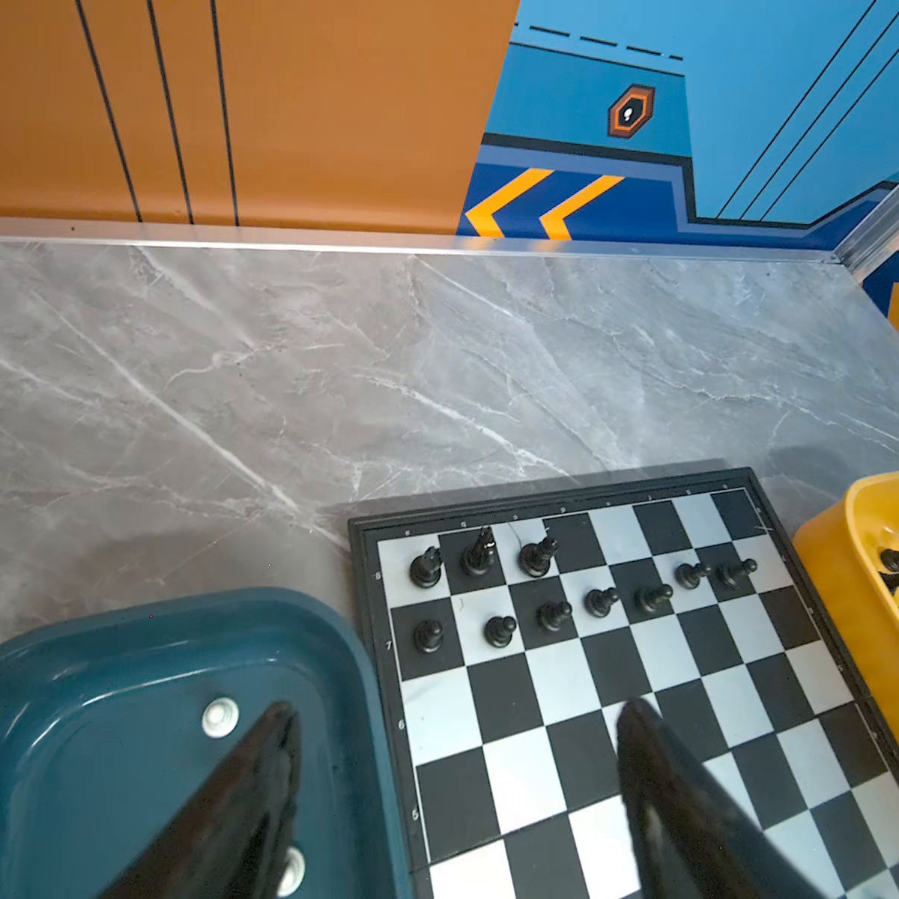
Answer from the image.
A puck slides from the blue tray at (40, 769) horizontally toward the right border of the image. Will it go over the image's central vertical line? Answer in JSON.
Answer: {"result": "yes"}
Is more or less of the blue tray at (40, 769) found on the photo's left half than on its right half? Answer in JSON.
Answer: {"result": "more"}
